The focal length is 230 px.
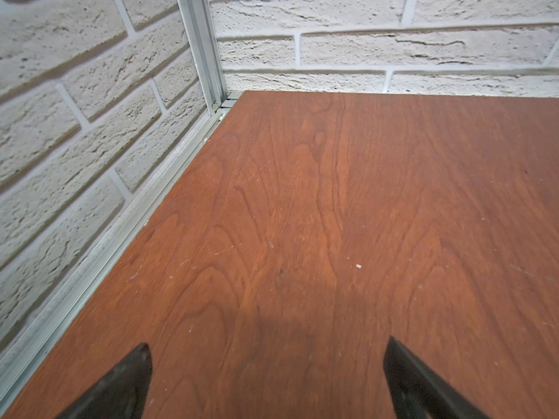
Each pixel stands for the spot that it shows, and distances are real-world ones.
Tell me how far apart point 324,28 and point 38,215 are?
1.359ft

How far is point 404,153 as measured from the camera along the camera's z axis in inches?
10.83

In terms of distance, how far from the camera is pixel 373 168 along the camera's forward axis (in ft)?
0.86

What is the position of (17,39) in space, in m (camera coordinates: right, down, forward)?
(-0.207, -0.126, 0.182)

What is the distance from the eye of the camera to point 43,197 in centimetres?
21.0

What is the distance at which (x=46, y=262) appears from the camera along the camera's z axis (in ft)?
0.71

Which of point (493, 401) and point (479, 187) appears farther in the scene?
point (479, 187)

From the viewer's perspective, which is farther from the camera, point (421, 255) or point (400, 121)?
point (400, 121)

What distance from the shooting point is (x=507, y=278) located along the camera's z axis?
0.17 m

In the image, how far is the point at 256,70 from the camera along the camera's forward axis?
42.3cm

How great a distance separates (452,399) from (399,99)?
1.209 feet

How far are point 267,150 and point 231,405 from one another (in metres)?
0.24

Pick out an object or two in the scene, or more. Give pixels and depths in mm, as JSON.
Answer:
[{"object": "bare table", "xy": [338, 198], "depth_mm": 236}, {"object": "rail", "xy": [85, 276], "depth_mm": 240}]

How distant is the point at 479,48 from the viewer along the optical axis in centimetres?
33.5

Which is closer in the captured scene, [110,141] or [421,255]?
[421,255]

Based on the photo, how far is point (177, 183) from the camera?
0.877 feet

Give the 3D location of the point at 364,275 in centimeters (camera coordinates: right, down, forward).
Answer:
(6.4, 4.8, 18.2)

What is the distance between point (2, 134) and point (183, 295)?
0.612ft
